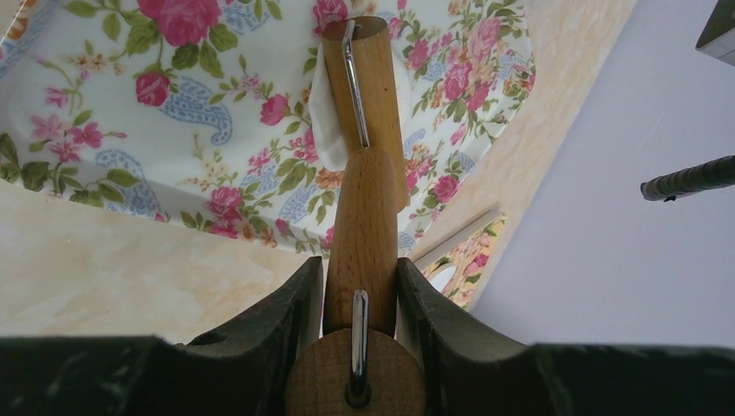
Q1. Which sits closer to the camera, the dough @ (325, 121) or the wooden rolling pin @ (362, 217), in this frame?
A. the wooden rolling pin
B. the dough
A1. A

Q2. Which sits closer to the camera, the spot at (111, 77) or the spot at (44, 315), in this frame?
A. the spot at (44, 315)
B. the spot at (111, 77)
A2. B

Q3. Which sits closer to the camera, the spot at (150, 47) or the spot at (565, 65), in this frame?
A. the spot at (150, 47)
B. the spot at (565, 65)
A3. A

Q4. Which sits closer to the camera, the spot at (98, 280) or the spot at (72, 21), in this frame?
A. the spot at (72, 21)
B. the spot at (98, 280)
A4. A

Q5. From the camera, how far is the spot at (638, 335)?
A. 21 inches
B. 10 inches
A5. A

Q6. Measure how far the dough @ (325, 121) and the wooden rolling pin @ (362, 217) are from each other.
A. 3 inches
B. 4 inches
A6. A

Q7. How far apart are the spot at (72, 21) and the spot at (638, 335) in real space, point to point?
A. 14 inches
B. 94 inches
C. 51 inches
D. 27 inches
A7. D

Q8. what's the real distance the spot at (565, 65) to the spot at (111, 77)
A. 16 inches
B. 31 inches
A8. A

